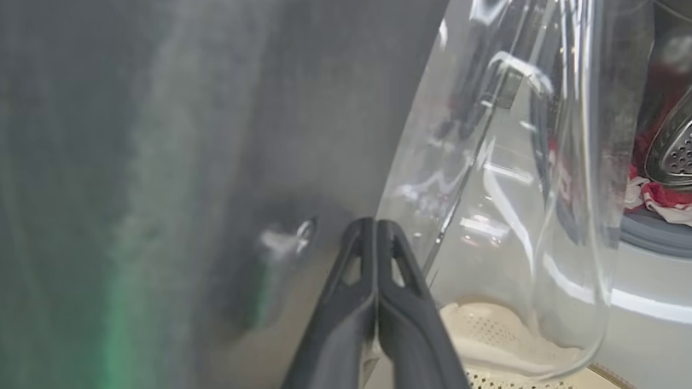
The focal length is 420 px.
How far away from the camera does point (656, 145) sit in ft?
1.505

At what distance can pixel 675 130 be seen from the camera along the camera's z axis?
446 mm

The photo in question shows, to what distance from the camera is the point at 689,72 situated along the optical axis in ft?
1.366

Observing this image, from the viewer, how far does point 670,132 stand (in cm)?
44.9
